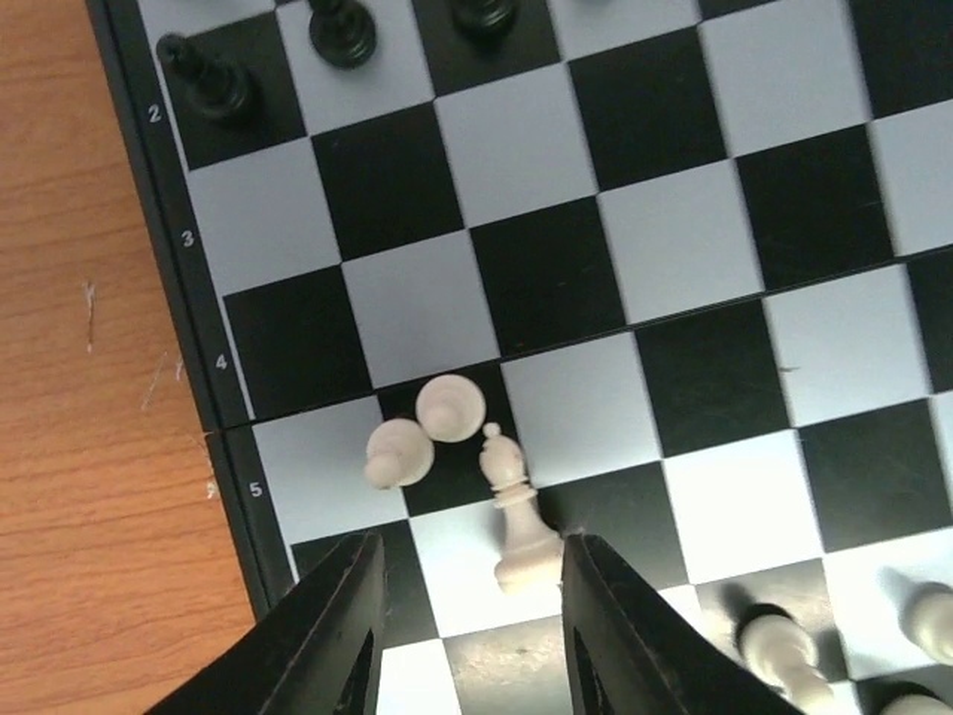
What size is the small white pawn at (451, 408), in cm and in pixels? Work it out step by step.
Actual size ~ 1.6 cm
Endpoints: (416, 408), (484, 408)
Size in the image = 484 - 416 = 68 px
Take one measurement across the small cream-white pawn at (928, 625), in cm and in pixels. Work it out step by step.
Actual size ~ 1.4 cm
Endpoints: (928, 590), (928, 654)
Size in the image = 654 - 590 = 64 px
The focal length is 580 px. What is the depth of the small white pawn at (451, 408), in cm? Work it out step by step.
Depth = focal length * actual size / size in the image = 580 * 1.6 / 68 = 13.6 cm
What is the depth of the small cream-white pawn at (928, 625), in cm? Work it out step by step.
Depth = focal length * actual size / size in the image = 580 * 1.4 / 64 = 12.7 cm
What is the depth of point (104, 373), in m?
0.164
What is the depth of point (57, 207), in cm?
16.3
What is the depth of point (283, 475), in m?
0.146
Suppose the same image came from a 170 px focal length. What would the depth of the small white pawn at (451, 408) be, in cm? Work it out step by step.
Depth = focal length * actual size / size in the image = 170 * 1.6 / 68 = 4.0 cm
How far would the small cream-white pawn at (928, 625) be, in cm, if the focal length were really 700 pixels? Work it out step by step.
Depth = focal length * actual size / size in the image = 700 * 1.4 / 64 = 15.3 cm
